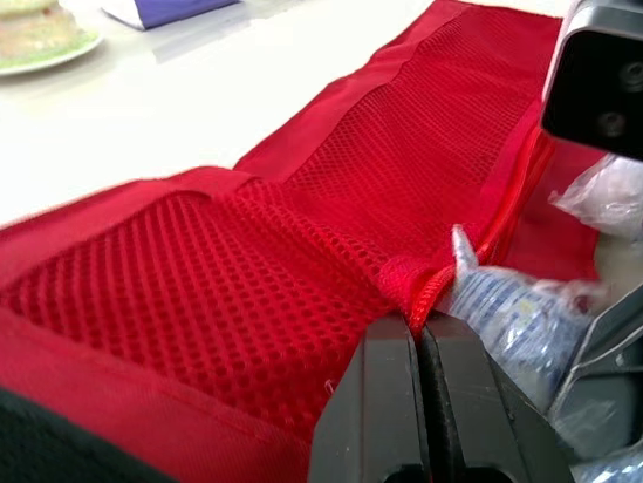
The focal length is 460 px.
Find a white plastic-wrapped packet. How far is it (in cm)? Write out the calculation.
Location: (529, 322)
Edges: (454, 289), (574, 350)
Size in pixels = sqrt((574 - 454)^2 + (350 - 289)^2) = 135 px
Real size ≈ 2.8 cm
Distance = focal length * real size / size in pixels = 460 * 2.8 / 135 = 9.5 cm
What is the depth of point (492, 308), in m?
0.10
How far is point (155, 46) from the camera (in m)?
0.39
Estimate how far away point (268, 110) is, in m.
0.27
